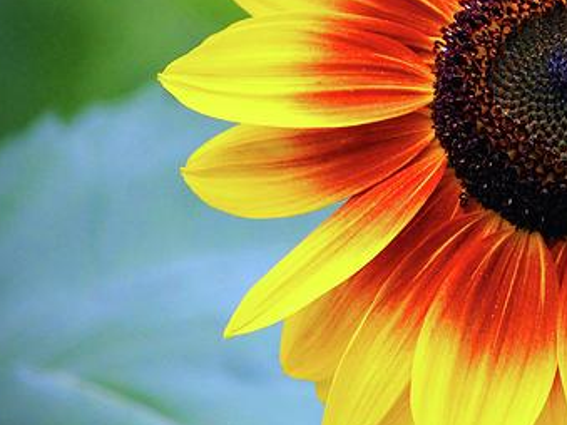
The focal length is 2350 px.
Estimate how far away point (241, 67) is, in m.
0.348
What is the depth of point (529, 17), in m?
0.360
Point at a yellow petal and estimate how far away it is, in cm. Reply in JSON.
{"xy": [301, 74], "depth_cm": 35.2}
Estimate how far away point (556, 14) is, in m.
0.360
